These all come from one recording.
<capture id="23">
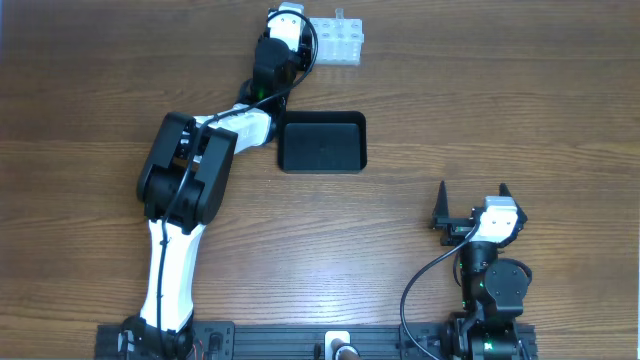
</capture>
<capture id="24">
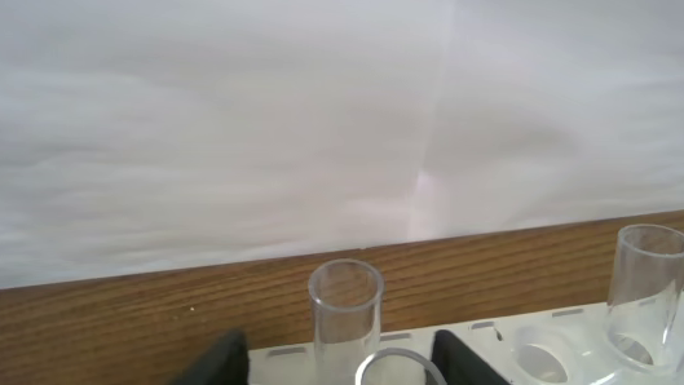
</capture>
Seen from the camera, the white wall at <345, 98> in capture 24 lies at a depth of 244 millimetres.
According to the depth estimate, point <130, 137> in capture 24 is 229 millimetres from the camera.
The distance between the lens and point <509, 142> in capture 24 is 286 millimetres.
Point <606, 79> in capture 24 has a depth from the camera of 275 millimetres.
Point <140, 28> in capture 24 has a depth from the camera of 202 millimetres.
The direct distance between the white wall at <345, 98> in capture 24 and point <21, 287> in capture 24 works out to 241 millimetres.
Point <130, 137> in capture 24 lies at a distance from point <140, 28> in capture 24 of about 59 millimetres.
